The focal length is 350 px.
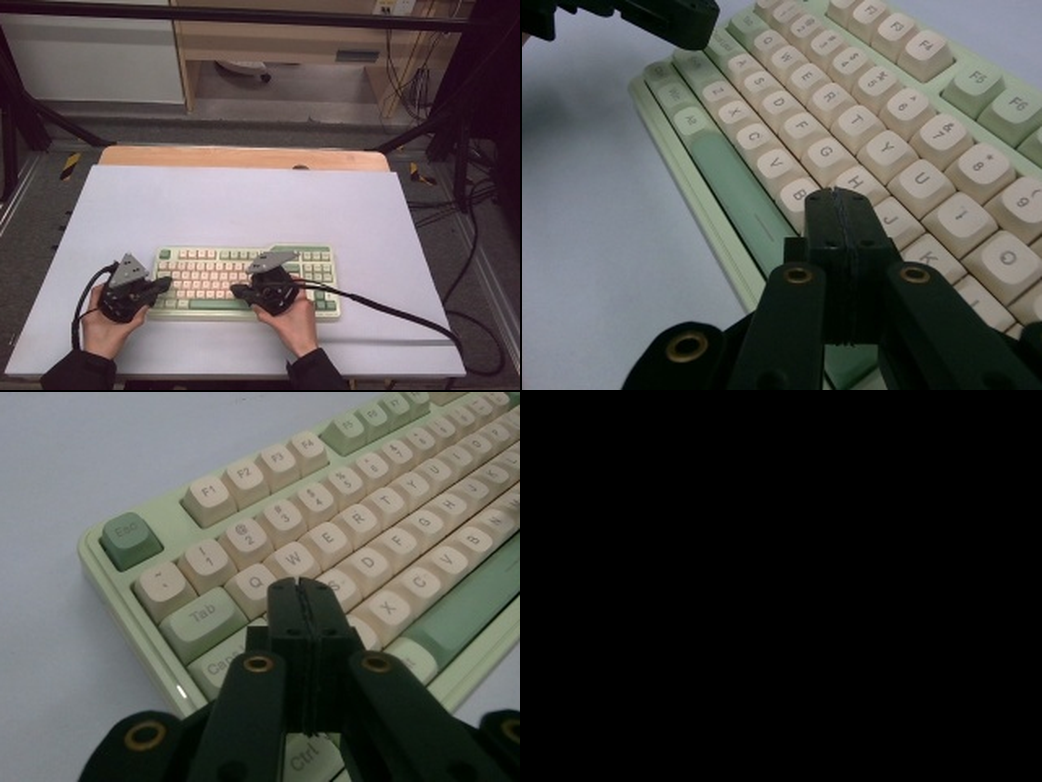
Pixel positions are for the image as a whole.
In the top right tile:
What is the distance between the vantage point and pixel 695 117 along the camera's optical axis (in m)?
0.17

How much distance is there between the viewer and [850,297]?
0.243 ft

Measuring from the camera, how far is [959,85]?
0.447 feet

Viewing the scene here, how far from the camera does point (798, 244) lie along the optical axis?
0.09 meters

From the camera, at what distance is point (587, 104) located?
24.4cm

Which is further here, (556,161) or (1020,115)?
(556,161)

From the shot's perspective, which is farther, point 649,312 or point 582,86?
point 582,86

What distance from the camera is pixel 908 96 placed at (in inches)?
5.56

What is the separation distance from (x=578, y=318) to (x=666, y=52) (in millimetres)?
185

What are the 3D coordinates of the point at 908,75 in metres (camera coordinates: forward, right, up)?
(0.156, 0.057, 0.054)

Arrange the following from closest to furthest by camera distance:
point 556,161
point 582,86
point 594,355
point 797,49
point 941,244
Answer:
point 941,244 < point 594,355 < point 797,49 < point 556,161 < point 582,86

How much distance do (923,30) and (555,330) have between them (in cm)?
21.2

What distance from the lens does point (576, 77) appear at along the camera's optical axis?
0.26 meters

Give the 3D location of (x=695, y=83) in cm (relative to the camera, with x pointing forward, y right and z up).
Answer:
(18.5, -4.5, 5.8)

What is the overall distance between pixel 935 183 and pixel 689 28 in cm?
12.6

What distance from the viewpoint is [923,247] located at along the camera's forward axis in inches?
4.44

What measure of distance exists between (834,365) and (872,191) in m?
0.06
